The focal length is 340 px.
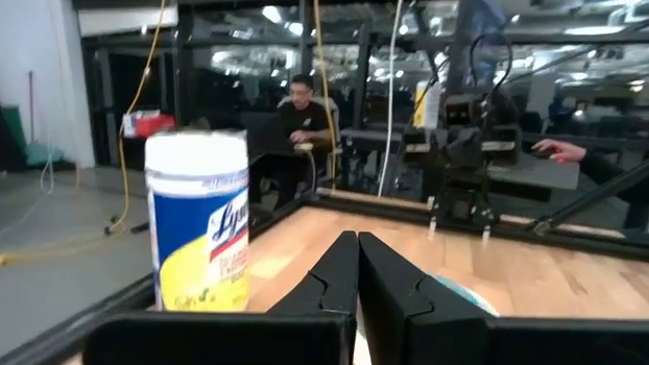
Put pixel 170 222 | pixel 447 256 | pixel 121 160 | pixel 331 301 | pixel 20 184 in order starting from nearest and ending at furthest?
pixel 331 301
pixel 170 222
pixel 447 256
pixel 20 184
pixel 121 160

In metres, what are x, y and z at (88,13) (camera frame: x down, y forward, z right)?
(-1.900, 3.758, -2.649)

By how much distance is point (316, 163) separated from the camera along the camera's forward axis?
257.9cm

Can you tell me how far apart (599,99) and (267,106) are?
3095 mm

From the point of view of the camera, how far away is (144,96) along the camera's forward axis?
12.702 feet

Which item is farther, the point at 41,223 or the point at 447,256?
the point at 41,223

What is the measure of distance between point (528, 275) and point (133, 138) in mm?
2589

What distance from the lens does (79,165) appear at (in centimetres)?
405.2

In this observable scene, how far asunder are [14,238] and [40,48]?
7.839ft

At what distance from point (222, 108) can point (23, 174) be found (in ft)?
8.042

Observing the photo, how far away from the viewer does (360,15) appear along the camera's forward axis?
3242mm

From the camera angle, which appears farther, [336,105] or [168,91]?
[168,91]

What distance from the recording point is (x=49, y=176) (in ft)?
12.688

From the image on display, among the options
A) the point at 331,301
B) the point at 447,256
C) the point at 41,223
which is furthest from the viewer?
the point at 41,223

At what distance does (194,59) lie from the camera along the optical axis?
369.8 centimetres

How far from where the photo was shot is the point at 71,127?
12.892 ft

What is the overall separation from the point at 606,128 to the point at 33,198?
533.2 cm

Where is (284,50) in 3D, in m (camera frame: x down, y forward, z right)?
(-1.352, 3.470, -0.413)

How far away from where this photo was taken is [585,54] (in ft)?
9.687

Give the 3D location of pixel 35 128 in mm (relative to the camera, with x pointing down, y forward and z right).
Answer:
(-606, 3758, -3251)

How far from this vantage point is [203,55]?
3.665 meters

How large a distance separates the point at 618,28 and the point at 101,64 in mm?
5186

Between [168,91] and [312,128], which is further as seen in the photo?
[168,91]
